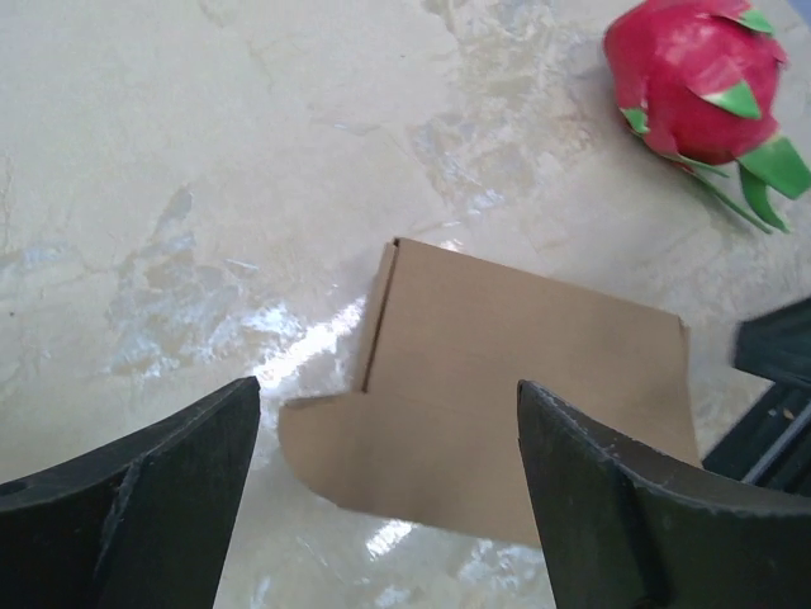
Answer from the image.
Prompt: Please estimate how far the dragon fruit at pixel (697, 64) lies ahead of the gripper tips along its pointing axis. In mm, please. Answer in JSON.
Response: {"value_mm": 227}

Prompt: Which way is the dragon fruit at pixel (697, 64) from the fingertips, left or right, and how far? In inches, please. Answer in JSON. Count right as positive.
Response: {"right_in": 7.2}

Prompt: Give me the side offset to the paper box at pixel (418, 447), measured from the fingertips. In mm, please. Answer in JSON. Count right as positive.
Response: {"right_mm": 11}

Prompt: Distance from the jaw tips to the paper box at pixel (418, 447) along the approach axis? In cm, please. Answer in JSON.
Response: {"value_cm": 2.2}

